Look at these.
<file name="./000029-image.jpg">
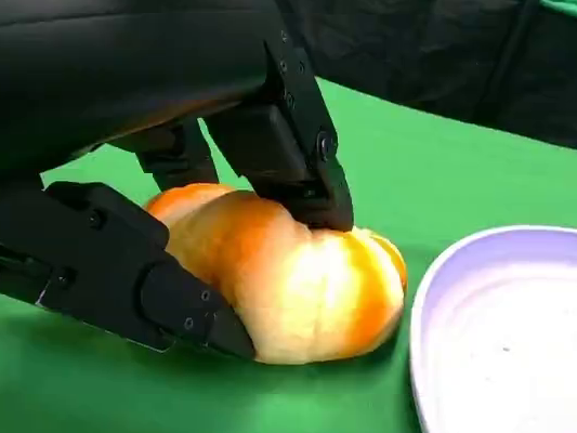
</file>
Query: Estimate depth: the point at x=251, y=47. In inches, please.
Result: Roughly 3.3 in
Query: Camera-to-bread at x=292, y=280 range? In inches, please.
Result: Roughly 4.9 in
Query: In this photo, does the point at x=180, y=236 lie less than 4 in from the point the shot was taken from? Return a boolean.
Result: False
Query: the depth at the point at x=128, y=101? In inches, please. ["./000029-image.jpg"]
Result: Roughly 2.5 in
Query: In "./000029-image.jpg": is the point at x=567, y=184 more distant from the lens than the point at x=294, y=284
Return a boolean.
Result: True
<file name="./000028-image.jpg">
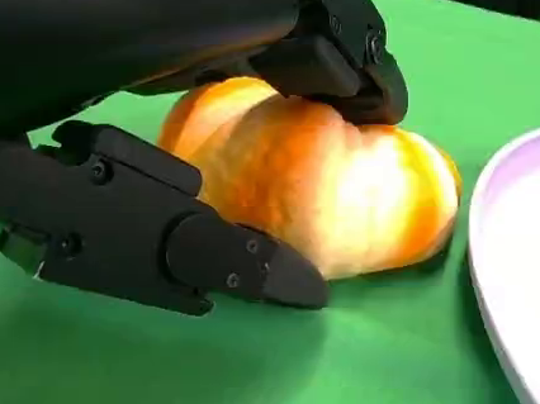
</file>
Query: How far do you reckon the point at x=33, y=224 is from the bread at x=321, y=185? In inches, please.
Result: Roughly 2.8 in
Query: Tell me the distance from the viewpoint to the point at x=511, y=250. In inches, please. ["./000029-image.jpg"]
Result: Roughly 7.9 in
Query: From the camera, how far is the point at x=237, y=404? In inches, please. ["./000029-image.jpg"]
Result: Roughly 5.4 in
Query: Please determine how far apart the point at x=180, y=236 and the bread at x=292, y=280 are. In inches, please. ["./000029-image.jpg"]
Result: Roughly 1.5 in
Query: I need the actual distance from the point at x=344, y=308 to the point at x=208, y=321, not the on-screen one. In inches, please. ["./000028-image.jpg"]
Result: Roughly 1.6 in
